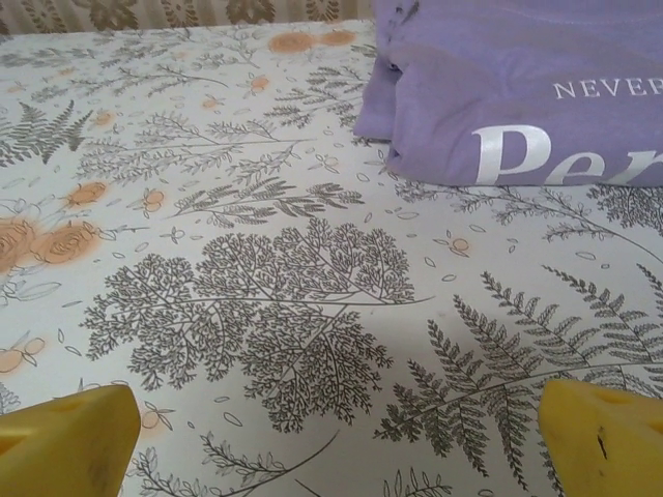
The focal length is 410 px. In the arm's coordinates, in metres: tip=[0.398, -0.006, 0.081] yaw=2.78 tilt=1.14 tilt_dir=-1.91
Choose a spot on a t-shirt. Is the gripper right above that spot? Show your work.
T-shirt: at (518, 93)
Where the gripper would land: (351, 467)
Error right in the image ~ 0.096 m
Error up in the image ~ 0.161 m
Image right, in the arm's axes = (cos(yaw), sin(yaw)) = (cos(2.78), sin(2.78)) = (-0.935, 0.354)
Image up, in the arm's axes = (-sin(yaw), cos(yaw)) = (-0.354, -0.935)
Move = error right * image right + error up * image up = 0.096 * (-0.935, 0.354) + 0.161 * (-0.354, -0.935) = (-0.147, -0.117) m
Target = tip + move = (0.398, -0.006) + (-0.147, -0.117) = (0.251, -0.123) m
Length of the move = sqrt((-0.147)**2 + (-0.117)**2) = 0.188 m
Lined up (within 0.02 m)? 0.188 >= 0.02, so no
